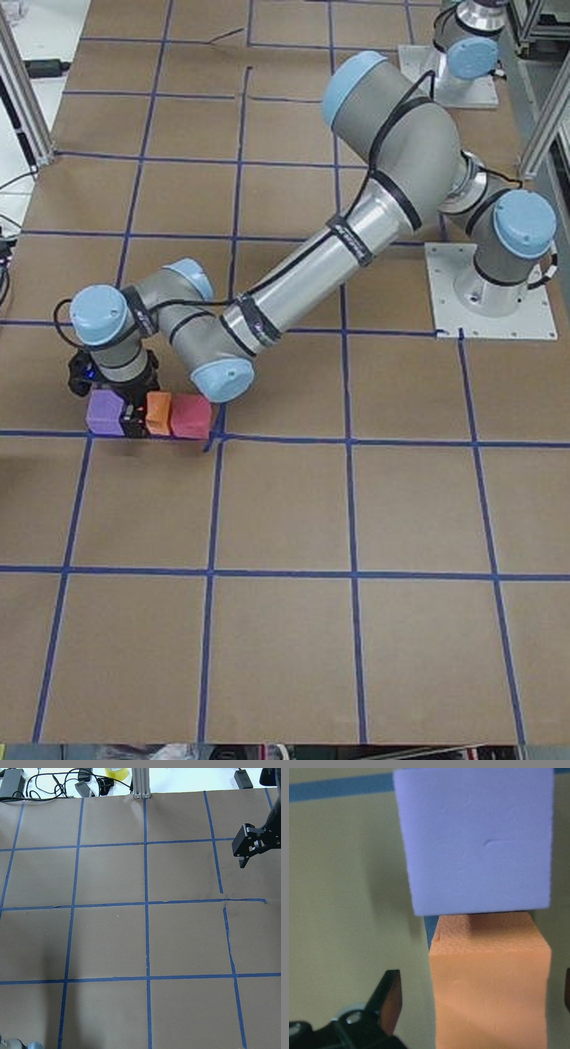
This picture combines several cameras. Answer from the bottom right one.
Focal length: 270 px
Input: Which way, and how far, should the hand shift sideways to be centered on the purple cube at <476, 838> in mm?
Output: left by 6 mm
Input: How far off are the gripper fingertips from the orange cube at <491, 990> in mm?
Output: 32 mm
